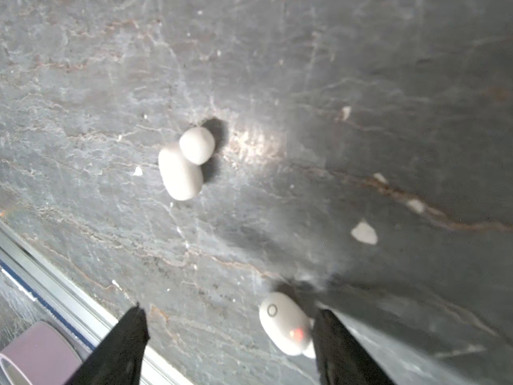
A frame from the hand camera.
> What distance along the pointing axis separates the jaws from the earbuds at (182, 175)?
The earbuds at (182, 175): 2.6 cm.
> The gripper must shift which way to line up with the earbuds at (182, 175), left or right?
Left, judging by the image.
